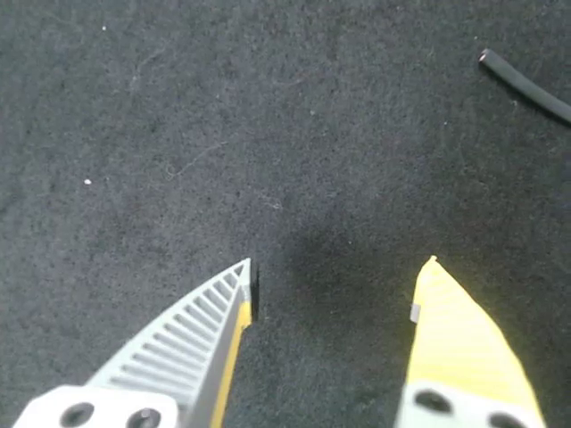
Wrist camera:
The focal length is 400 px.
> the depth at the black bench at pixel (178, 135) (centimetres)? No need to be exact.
The camera is 14 centimetres from the black bench at pixel (178, 135).
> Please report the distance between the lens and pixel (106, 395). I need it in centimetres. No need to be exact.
I'd estimate 7 centimetres.
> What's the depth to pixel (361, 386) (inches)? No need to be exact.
Maybe 6 inches.
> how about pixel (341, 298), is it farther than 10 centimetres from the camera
yes
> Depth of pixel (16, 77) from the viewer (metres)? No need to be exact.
It's 0.14 metres away.
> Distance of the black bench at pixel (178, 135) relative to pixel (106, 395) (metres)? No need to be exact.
Somewhere around 0.09 metres.
